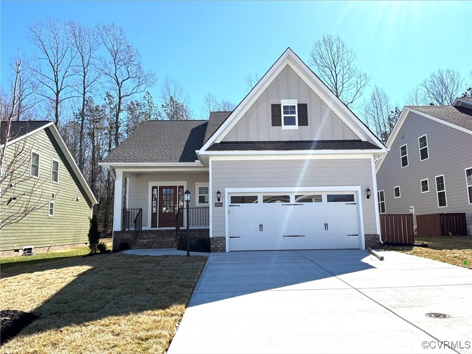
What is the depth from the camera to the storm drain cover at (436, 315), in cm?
407.0
